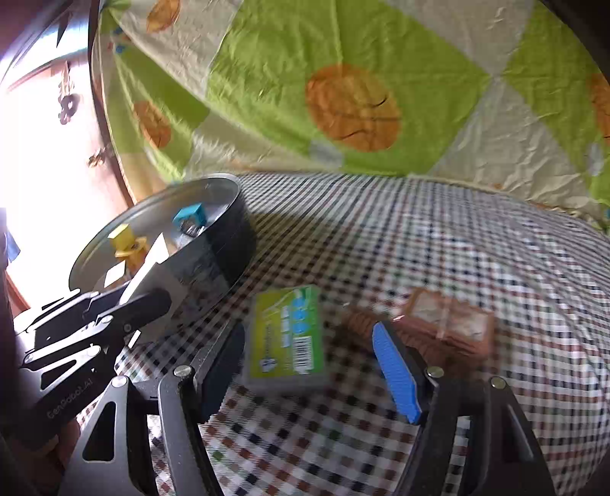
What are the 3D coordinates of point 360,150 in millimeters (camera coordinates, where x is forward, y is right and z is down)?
(364, 90, -193)

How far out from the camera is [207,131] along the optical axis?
440 mm

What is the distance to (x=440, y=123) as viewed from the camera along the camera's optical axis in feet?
0.89

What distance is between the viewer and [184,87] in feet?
1.21

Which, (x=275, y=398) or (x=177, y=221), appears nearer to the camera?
(x=275, y=398)

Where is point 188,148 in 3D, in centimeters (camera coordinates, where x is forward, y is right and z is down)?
(47.9, -29.6, -28.5)

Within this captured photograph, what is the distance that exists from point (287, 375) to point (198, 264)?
0.11 meters

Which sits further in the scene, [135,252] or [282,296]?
[135,252]

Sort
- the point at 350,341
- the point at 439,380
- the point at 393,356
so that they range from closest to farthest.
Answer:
the point at 439,380 < the point at 393,356 < the point at 350,341

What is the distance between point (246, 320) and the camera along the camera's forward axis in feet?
0.61

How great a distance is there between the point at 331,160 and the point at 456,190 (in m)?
0.23

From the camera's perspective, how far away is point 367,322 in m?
0.15

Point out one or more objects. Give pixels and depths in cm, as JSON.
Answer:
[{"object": "tin", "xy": [214, 260], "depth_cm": 19.0}, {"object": "brown card pack", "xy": [450, 324], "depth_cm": 13.5}, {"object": "green box", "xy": [286, 336], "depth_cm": 14.1}]

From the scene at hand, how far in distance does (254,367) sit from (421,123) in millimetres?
383

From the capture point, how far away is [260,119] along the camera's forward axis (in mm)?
384

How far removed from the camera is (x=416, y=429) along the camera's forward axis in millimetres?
101

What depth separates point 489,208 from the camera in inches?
10.56

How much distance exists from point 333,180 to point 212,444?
0.40m
